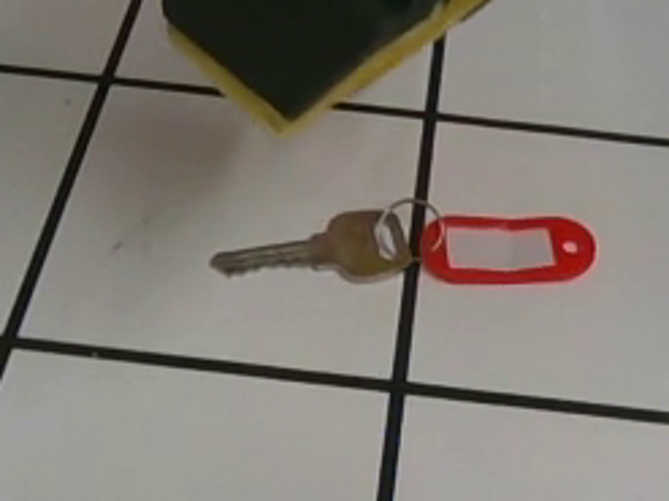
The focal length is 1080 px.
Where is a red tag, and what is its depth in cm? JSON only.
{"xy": [469, 250], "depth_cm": 29.8}
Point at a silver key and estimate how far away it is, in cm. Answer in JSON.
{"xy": [361, 247], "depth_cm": 29.6}
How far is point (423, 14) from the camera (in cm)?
20.5
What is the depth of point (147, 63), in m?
0.33
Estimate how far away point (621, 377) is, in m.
0.28
